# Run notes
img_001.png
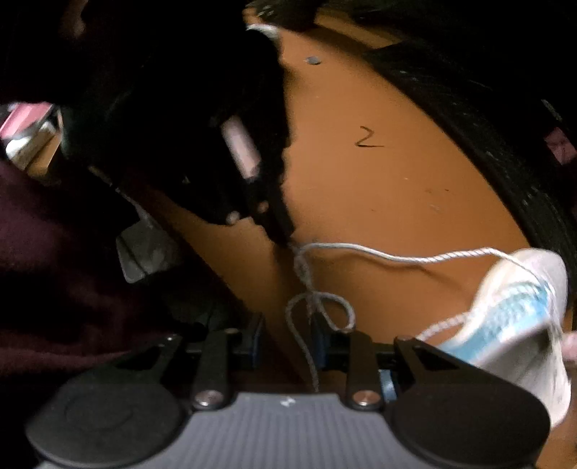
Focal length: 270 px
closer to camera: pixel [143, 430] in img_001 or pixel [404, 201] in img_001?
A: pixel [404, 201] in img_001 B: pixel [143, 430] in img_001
B
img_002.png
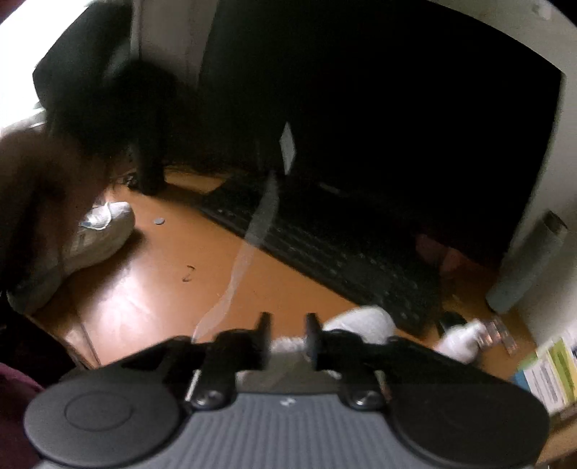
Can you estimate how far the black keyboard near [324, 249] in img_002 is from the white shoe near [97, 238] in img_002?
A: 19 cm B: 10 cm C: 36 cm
C
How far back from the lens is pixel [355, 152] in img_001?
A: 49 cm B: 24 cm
B
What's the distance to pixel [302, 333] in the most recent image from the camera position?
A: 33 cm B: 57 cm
A
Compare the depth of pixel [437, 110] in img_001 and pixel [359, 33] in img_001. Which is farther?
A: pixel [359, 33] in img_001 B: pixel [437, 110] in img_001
A
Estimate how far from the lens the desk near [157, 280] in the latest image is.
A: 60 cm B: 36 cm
B
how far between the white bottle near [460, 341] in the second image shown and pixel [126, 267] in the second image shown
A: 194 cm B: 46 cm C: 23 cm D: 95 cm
B
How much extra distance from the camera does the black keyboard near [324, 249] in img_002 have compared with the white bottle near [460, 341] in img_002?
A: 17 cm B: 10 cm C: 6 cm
A
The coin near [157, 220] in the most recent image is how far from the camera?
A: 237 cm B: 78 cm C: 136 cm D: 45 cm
D
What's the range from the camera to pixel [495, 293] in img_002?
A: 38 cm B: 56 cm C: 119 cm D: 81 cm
A
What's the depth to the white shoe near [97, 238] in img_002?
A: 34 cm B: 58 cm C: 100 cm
A
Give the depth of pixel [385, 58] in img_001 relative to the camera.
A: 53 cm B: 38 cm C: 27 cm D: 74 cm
C
